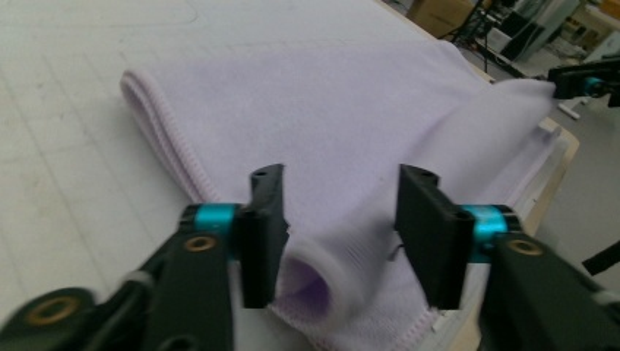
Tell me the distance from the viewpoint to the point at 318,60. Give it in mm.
Approx. 262 millimeters

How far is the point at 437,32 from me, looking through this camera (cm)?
Approx. 261 centimeters

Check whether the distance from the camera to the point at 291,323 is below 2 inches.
No

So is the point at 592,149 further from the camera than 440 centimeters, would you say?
No

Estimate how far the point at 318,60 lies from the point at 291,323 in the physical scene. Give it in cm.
Approx. 22 centimeters

